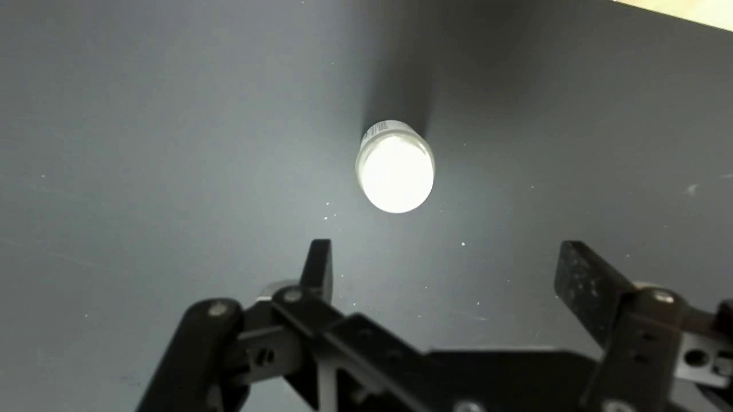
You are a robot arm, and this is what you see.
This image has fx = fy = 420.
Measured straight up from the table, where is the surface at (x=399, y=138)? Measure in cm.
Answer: 10.2 centimetres.
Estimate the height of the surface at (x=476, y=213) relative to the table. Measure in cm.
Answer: 0.0 centimetres.
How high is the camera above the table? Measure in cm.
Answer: 34.5 centimetres.
